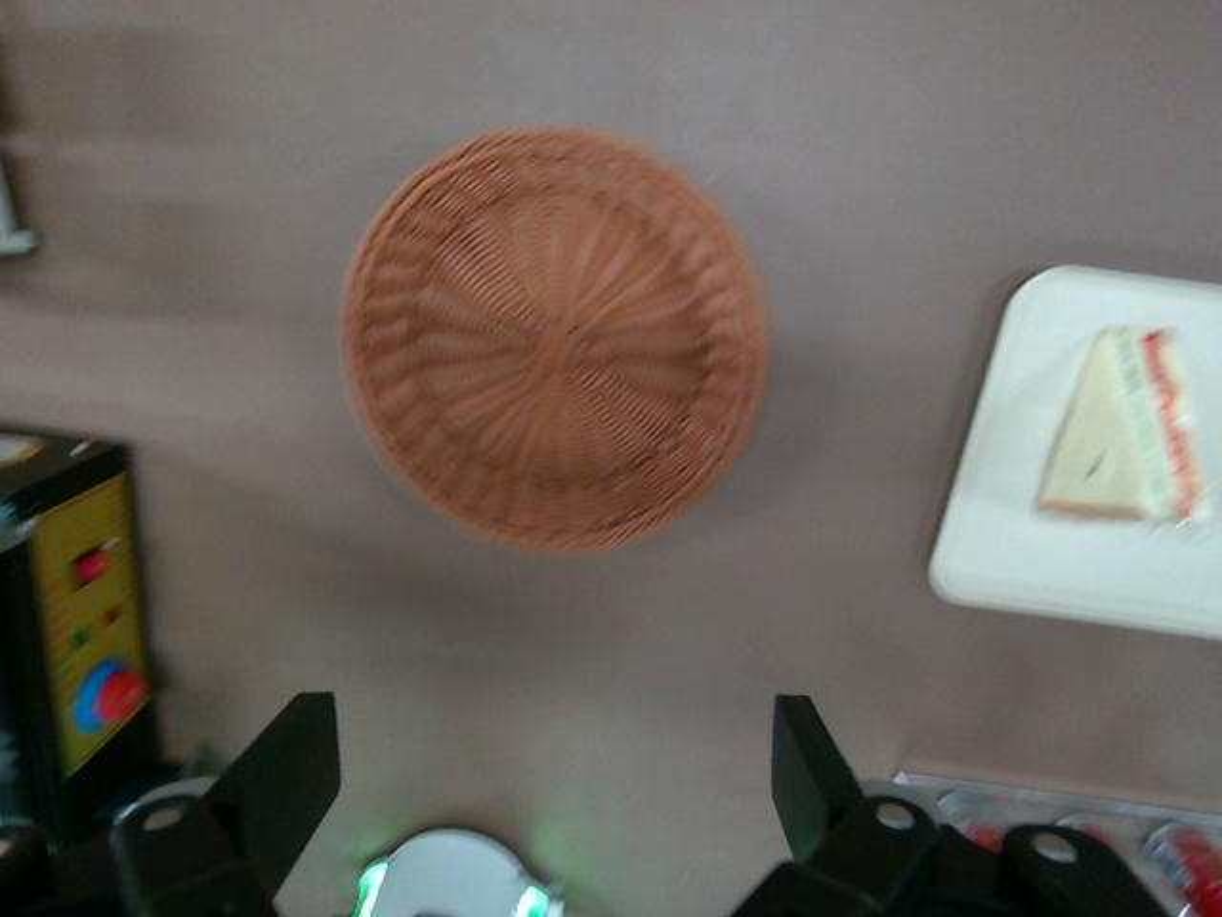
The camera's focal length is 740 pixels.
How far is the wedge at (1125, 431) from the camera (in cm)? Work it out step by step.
True size: about 15.1 cm
Edges: (1118, 521), (1134, 328)
Apparent size = sqrt((1134 - 1118)^2 + (521 - 328)^2) = 194 px
Depth = focal length * true size / apparent size = 740 * 15.1 / 194 = 57.6 cm
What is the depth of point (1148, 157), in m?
0.49
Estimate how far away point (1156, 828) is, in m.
0.68
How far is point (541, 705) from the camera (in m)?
0.68
